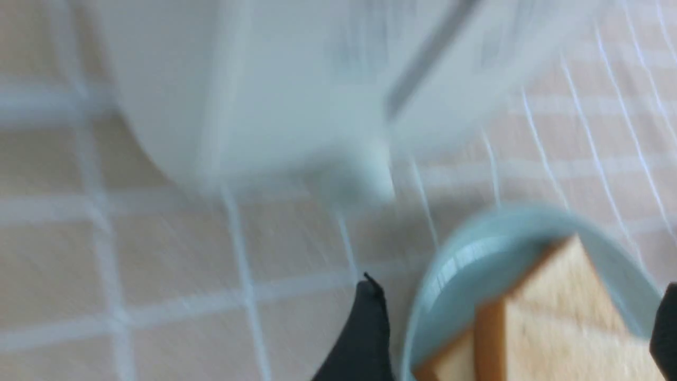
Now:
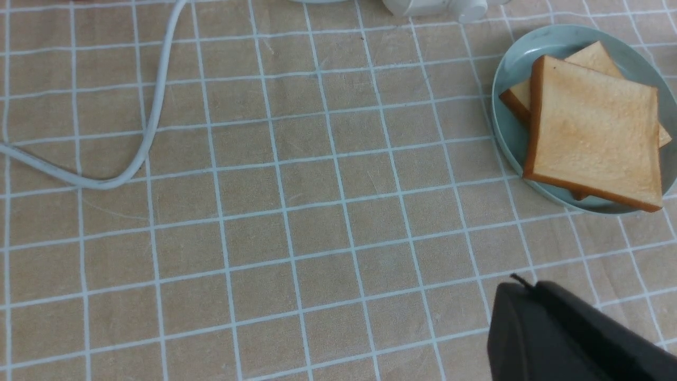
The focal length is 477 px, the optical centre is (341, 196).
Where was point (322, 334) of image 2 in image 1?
out of view
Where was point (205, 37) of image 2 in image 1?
out of view
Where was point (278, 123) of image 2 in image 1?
out of view
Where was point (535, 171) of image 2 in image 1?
out of view
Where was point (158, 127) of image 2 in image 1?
out of view
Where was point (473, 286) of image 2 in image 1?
out of view
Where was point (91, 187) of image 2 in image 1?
out of view
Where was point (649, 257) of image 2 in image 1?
out of view
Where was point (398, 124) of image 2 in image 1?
out of view
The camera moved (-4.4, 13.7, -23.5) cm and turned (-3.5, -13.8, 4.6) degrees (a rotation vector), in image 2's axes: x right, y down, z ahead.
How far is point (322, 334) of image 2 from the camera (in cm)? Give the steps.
In image 1: out of view, so can't triangulate
Depth ≈ 34.6 cm
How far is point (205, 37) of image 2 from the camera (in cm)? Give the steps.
In image 1: out of view, so can't triangulate
Depth ≈ 39.8 cm
